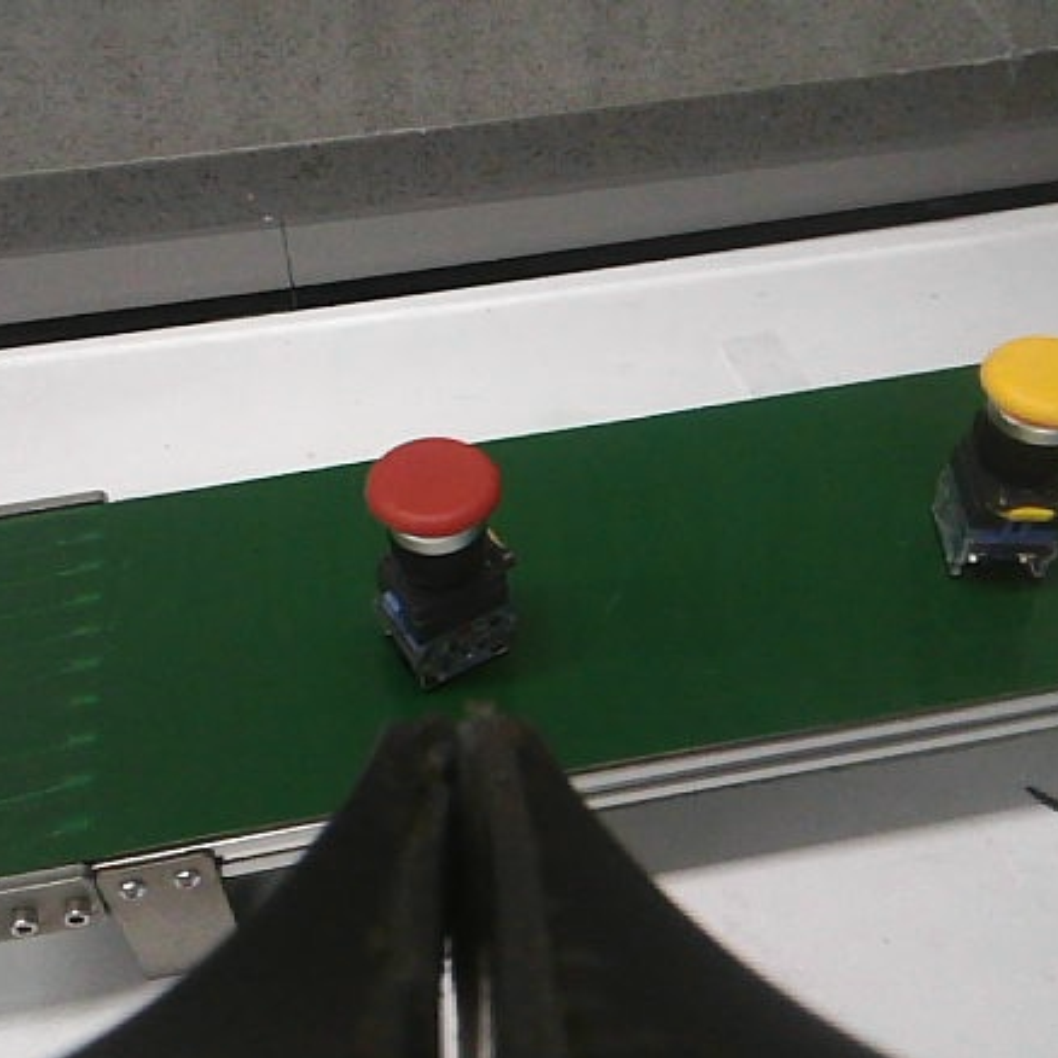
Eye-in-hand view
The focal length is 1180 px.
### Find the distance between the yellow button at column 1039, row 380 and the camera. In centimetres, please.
34.5

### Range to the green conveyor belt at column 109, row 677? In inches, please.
15.0

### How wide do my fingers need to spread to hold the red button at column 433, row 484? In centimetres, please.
3.7

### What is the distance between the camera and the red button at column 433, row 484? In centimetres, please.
33.2

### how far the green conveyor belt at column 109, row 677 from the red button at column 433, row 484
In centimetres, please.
13.1

